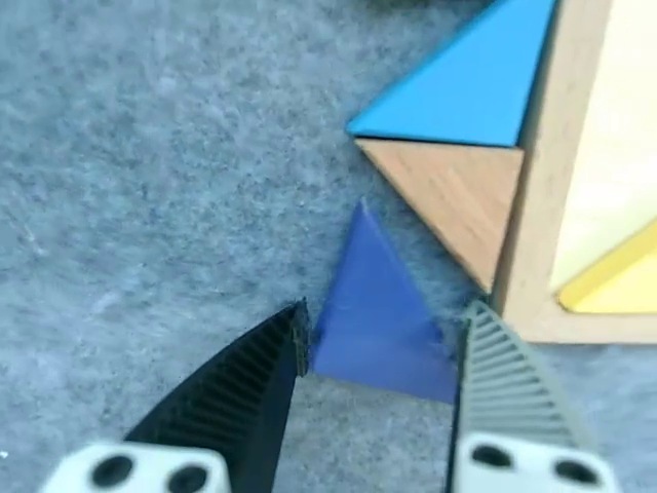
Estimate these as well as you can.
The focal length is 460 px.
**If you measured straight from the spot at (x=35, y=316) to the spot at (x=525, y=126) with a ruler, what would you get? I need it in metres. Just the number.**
0.128

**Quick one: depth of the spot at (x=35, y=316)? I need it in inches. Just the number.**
4.8

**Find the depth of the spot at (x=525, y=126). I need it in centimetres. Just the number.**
9.6

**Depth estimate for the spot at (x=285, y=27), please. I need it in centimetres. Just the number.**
9.5

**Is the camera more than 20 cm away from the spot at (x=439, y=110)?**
no

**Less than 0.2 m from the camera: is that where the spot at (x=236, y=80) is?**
yes

